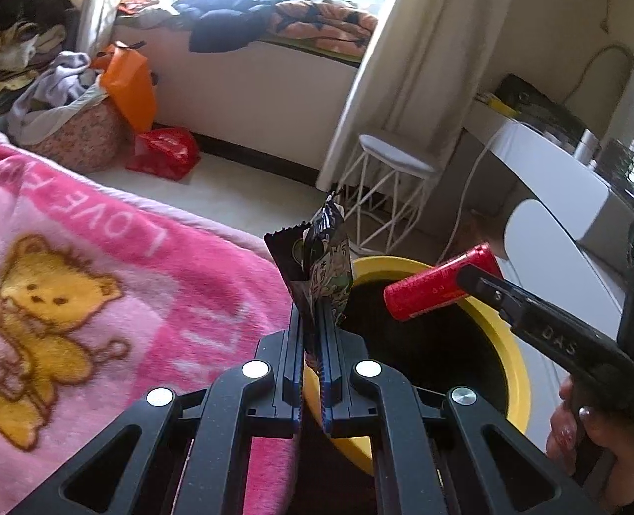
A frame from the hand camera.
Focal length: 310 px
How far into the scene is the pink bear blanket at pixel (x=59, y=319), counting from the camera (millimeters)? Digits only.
189

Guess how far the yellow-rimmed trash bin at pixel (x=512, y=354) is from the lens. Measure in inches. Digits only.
11.9

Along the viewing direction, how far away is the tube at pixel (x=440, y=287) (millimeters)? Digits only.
218

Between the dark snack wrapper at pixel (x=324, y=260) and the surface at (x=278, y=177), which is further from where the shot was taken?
surface at (x=278, y=177)

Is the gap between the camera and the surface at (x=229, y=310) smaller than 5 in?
No.

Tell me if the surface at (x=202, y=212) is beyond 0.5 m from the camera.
Yes.

